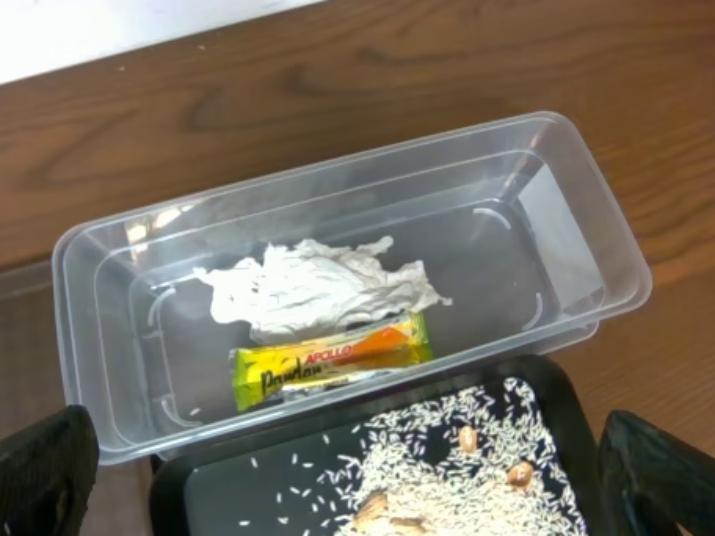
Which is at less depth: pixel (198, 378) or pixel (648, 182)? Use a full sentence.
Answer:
For pixel (198, 378) versus pixel (648, 182), closer to the camera is pixel (198, 378).
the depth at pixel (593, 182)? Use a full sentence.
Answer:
Pixel (593, 182) is at a depth of 31.5 cm.
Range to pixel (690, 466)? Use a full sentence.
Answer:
From the lens, pixel (690, 466) is about 6.5 cm away.
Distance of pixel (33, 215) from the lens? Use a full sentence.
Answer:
Pixel (33, 215) is at a depth of 39.4 cm.
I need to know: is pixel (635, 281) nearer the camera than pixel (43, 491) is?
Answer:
No.
